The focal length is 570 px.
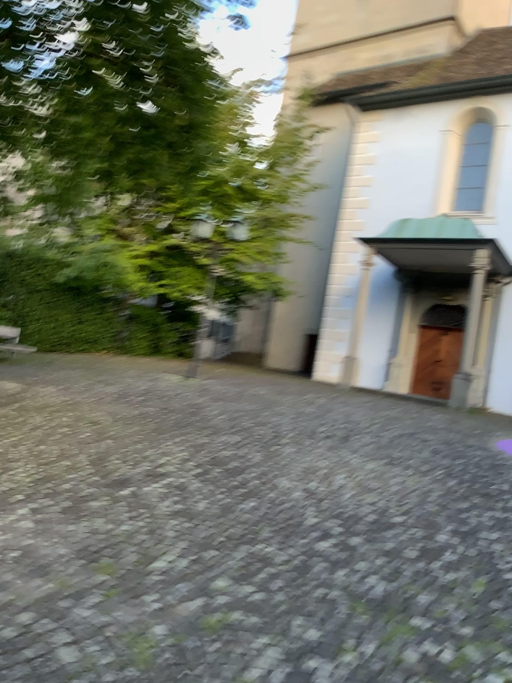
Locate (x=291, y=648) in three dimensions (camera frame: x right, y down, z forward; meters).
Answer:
(0.15, 1.32, 2.38)

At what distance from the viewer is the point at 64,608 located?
250cm

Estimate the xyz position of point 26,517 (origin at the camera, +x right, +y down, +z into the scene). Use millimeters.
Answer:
(-1435, 1153, 3557)

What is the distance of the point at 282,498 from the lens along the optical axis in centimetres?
453

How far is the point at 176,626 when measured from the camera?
8.00 feet

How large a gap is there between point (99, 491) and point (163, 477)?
67cm

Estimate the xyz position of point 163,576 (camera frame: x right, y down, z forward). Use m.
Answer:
(-0.48, 1.25, 2.91)

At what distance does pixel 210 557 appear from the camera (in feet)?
10.5

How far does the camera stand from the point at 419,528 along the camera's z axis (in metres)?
4.10

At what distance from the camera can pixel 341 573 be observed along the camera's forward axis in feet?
10.4

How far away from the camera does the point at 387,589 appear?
3014mm

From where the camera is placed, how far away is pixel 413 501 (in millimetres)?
4789

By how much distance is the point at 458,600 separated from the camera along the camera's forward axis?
9.75 feet

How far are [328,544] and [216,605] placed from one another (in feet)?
3.76
